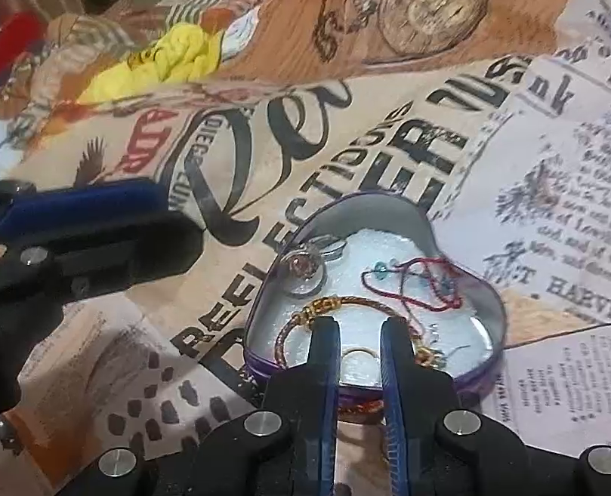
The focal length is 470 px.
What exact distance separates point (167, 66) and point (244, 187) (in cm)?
34.9

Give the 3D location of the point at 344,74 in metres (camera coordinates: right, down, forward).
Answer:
(0.041, -0.191, 0.489)

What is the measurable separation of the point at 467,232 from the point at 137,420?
0.183 metres

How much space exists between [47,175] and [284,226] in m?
0.230

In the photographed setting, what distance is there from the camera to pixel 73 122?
1.217ft

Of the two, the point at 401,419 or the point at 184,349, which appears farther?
the point at 184,349

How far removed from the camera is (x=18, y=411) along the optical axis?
0.205 meters

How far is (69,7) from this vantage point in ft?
4.951

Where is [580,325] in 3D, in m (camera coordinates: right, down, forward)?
(0.123, 0.037, 0.184)

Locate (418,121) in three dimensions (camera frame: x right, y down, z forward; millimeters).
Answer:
(67, -76, 267)

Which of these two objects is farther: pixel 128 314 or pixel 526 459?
pixel 128 314

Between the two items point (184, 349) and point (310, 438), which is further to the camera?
point (184, 349)

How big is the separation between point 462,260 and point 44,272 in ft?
0.610

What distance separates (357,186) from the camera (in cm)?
25.9

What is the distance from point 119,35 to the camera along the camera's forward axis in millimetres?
863

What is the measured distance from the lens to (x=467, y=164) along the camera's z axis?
0.824ft

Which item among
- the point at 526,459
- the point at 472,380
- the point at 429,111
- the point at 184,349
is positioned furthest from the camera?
the point at 429,111

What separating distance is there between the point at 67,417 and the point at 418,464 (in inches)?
7.33

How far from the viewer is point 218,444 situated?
0.250ft

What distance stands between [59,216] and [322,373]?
85 millimetres

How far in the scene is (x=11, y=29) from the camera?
37.16 inches

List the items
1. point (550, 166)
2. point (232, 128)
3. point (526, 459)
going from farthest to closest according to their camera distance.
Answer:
1. point (232, 128)
2. point (550, 166)
3. point (526, 459)

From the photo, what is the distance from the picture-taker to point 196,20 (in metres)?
0.856
